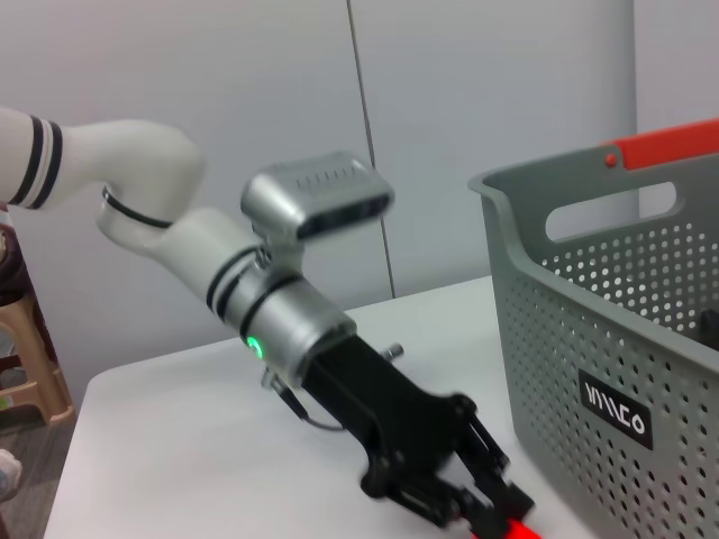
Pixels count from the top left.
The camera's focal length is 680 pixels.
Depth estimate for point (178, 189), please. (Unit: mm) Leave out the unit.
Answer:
495
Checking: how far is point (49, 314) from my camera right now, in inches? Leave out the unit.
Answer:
30.7
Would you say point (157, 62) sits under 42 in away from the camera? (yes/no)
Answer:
yes
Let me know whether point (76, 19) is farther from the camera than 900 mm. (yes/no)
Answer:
no
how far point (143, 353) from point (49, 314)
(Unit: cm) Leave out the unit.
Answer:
11.1
